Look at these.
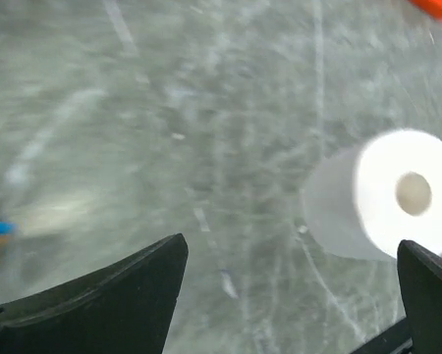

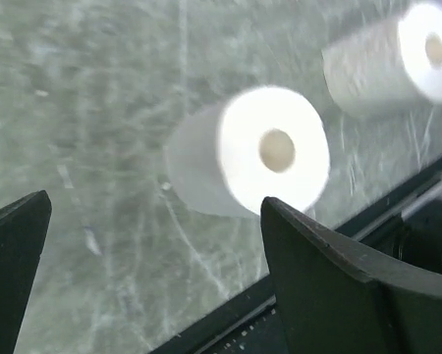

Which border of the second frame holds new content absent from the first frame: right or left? right
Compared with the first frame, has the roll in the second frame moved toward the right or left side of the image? left
